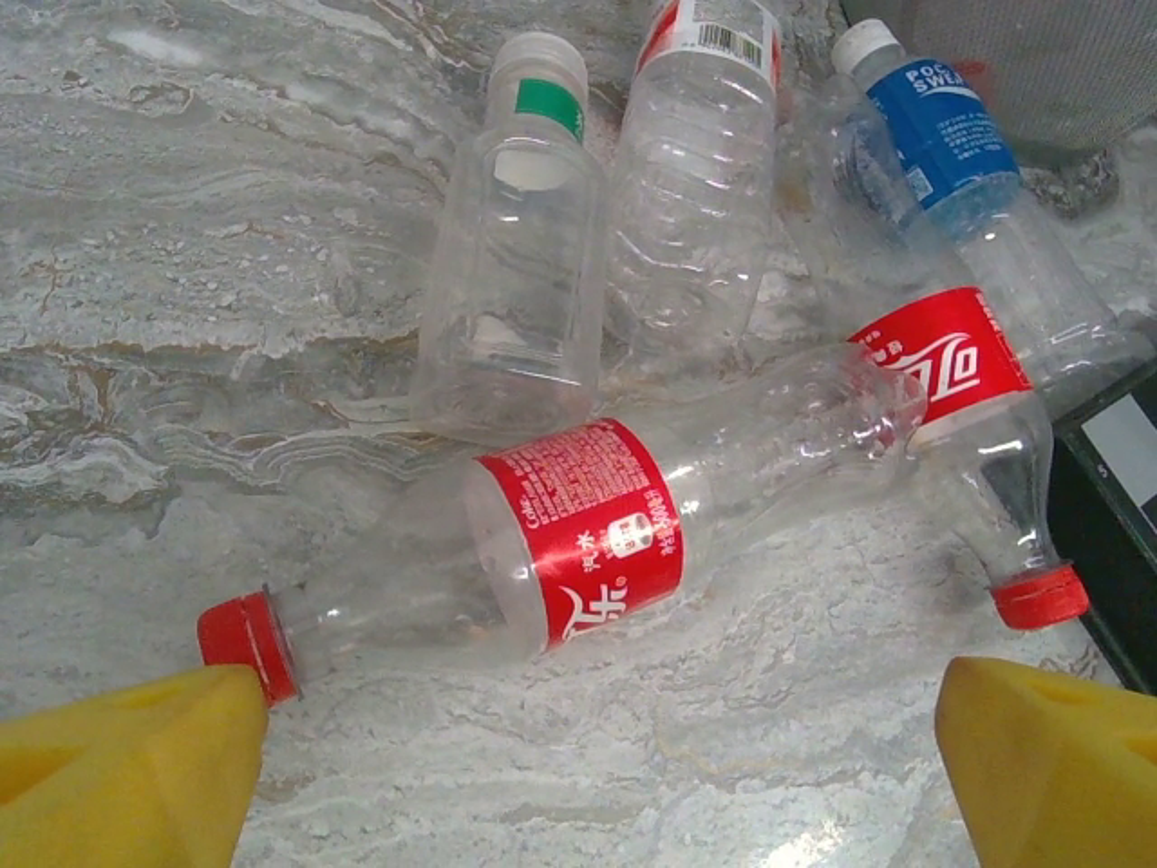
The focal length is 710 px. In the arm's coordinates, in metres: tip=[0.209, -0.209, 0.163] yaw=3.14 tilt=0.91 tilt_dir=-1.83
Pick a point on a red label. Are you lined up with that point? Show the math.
Red label: pixel (588, 496)
Where the gripper would land if lowered vertically: (453, 732)
Offset right in the picture ~ 0.024 m
Offset up in the picture ~ 0.059 m
Picture right, in the arm's axes = (cos(yaw), sin(yaw)) = (cos(3.14), sin(3.14)) = (-1.000, 0.002)
Picture up, in the arm's axes = (-sin(yaw), cos(yaw)) = (-0.002, -1.000)
Move = offset right * picture right + offset up * picture up = 0.024 * (-1.000, 0.002) + 0.059 * (-0.002, -1.000) = (-0.024, -0.059) m
Target = tip + move = (0.209, -0.209) + (-0.024, -0.059) = (0.185, -0.268) m
Length of the move = sqrt((-0.024)**2 + (-0.059)**2) = 0.064 m
Lined up (within 0.02 m)? 0.064 >= 0.02, so no
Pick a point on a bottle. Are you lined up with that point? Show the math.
Bottle: pixel (512, 306)
Where the gripper would land if lowered vertically: (453, 732)
Offset right in the picture ~ 0.001 m
Offset up in the picture ~ 0.122 m
Picture right, in the arm's axes = (cos(yaw), sin(yaw)) = (cos(3.14), sin(3.14)) = (-1.000, 0.002)
Picture up, in the arm's axes = (-sin(yaw), cos(yaw)) = (-0.002, -1.000)
Move = offset right * picture right + offset up * picture up = 0.001 * (-1.000, 0.002) + 0.122 * (-0.002, -1.000) = (-0.001, -0.122) m
Target = tip + move = (0.209, -0.209) + (-0.001, -0.122) = (0.208, -0.331) m
Length of the move = sqrt((-0.001)**2 + (-0.122)**2) = 0.122 m
Lined up (within 0.02 m)? 0.122 >= 0.02, so no
